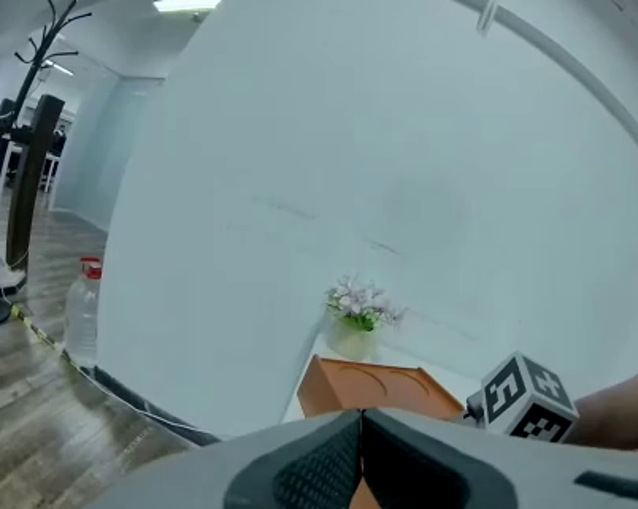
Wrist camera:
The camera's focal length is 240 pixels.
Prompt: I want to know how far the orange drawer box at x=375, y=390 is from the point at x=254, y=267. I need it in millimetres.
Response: 572

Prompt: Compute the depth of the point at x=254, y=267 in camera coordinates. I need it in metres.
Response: 0.78

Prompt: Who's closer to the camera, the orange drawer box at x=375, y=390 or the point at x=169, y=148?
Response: orange drawer box at x=375, y=390

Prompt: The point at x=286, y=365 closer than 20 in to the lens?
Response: no

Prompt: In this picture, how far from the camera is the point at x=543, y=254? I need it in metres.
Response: 0.64

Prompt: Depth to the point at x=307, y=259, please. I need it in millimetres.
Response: 755

